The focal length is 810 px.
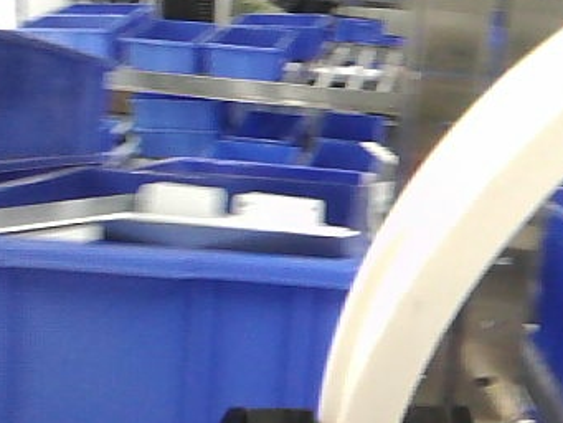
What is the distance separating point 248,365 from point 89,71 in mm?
639

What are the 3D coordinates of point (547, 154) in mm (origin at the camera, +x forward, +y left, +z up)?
(87, -29, 6)

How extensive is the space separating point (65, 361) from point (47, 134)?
0.485 meters

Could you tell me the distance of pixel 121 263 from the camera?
53.0cm

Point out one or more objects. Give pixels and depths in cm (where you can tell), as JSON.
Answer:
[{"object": "blue bin", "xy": [104, 334], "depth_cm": 54.9}, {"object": "curved white PVC pipe", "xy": [515, 136], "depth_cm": 8.9}, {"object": "metal tray", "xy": [187, 223]}]

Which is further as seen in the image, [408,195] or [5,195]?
[5,195]

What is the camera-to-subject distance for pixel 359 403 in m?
0.094

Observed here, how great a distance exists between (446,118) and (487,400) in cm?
25.1

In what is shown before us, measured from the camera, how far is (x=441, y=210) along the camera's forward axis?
3.73 inches

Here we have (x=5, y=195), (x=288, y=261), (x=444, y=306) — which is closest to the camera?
(x=444, y=306)

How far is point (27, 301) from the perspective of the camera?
1.653 ft

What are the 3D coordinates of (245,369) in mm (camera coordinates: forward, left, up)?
(546, 25, -107)

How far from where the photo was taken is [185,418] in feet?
1.801

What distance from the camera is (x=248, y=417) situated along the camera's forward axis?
0.111 meters

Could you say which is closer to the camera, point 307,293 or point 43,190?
point 307,293

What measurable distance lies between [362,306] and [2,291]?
1.530 ft

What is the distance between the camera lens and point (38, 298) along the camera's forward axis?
49.8 cm

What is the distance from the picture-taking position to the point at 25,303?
1.653ft
